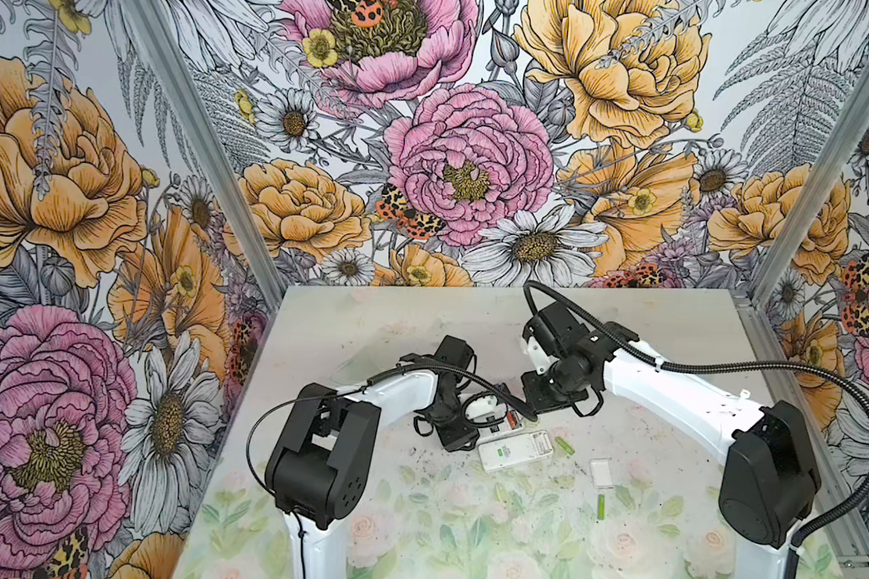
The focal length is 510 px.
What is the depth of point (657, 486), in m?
0.932
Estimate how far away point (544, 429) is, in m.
0.993
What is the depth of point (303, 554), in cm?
57.9
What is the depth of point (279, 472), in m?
0.537
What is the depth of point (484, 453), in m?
0.951
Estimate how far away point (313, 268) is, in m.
1.222
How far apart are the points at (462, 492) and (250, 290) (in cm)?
68.0
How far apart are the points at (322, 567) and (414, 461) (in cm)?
37.9
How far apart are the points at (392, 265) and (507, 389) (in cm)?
48.7
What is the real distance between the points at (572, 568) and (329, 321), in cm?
75.7
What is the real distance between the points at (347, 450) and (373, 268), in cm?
76.3
